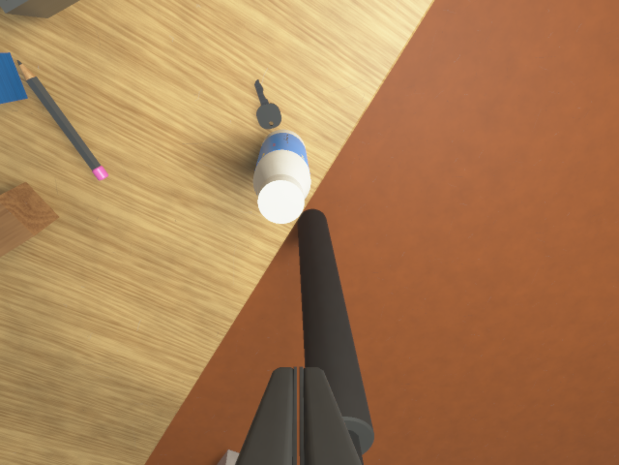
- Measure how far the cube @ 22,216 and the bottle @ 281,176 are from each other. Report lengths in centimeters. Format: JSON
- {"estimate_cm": 25.8}
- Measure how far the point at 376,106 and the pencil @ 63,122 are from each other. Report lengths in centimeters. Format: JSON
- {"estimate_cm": 83.6}
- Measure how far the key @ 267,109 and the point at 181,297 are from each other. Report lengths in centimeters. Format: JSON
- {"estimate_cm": 22.9}
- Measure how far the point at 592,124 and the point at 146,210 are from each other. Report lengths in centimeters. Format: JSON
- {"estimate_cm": 121.8}
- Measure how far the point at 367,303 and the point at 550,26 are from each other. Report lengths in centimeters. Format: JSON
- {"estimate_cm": 92.9}
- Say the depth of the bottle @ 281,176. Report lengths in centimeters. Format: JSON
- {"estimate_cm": 24.9}
